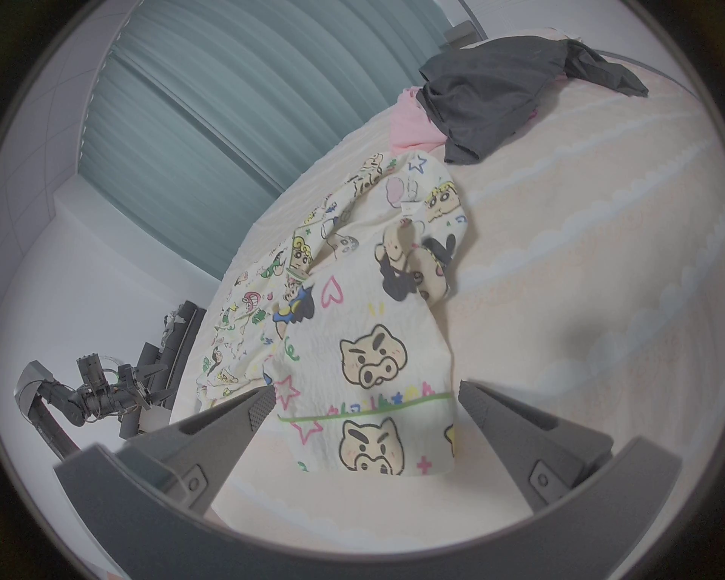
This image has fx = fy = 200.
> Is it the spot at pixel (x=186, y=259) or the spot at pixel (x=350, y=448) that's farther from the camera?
The spot at pixel (x=186, y=259).
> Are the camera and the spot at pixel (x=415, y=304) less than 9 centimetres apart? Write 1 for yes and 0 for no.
0
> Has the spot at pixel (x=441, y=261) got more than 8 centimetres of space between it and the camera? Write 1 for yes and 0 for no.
1
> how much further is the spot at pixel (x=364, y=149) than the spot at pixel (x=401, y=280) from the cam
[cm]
Roughly 34.5 centimetres.
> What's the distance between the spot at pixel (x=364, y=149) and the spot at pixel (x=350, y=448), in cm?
Roughly 60.4 centimetres.
